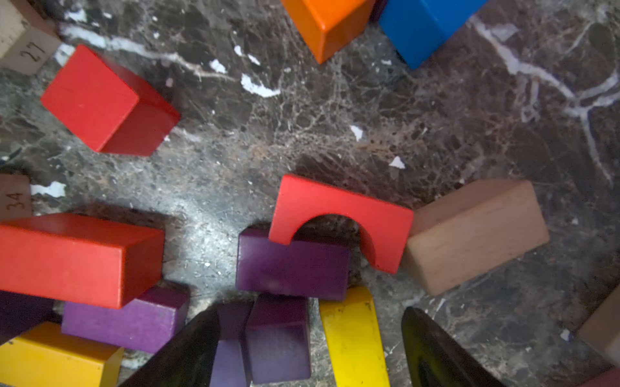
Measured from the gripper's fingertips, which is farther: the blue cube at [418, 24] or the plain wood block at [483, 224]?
The blue cube
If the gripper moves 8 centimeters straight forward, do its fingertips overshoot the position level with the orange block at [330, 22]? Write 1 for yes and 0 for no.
1
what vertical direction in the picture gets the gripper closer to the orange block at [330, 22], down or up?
Up
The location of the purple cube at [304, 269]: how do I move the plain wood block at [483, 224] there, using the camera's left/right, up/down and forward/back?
Left by 8.1 centimeters, down by 2.3 centimeters, forward by 1.5 centimeters
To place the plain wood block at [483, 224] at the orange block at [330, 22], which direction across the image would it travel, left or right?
Left
